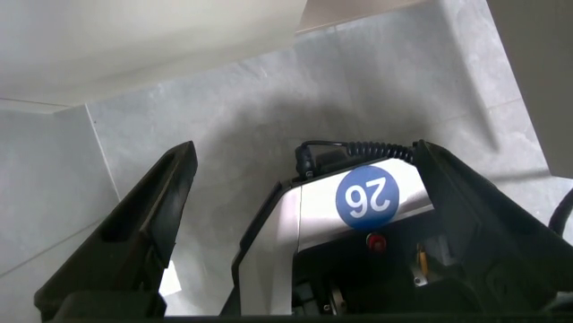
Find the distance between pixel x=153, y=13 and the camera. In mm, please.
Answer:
239 mm.
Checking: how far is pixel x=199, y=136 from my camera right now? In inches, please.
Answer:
24.8 in.
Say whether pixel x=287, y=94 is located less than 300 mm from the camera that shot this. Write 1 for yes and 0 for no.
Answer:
0
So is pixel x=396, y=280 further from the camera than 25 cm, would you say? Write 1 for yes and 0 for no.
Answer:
1
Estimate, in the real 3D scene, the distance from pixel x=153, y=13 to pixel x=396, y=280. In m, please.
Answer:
0.461 m.
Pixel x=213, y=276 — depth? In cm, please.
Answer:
67.7 cm.
